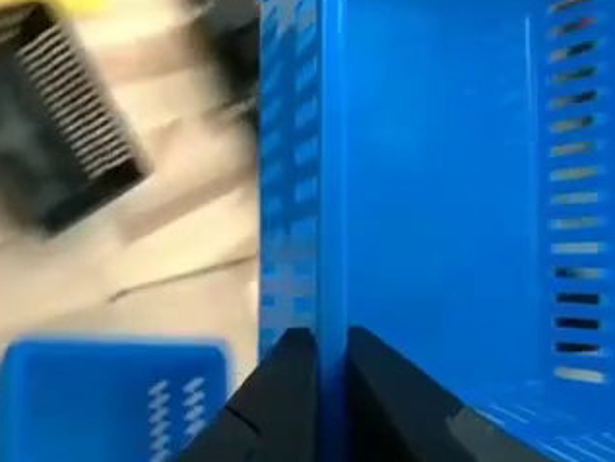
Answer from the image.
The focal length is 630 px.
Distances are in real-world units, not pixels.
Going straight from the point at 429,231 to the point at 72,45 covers 37.9 cm.
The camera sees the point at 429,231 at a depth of 19.8 cm.
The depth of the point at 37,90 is 49.5 cm.
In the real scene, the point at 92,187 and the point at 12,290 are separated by 10.8 cm, point to point.
